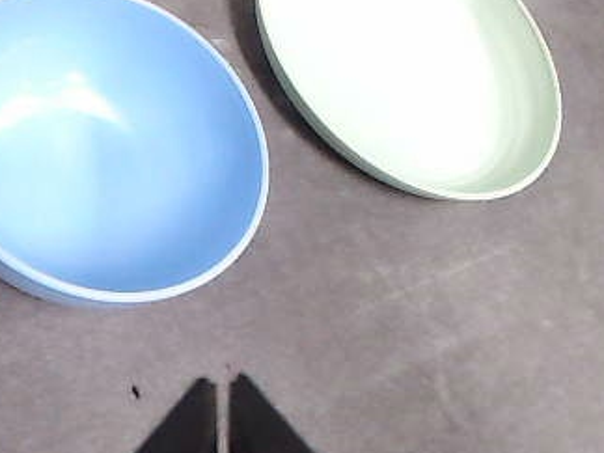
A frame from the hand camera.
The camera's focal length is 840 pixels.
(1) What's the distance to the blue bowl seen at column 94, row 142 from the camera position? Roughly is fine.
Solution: About 360mm.
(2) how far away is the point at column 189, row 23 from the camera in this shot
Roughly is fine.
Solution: About 430mm.
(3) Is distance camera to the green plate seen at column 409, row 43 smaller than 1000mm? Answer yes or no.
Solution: Yes.
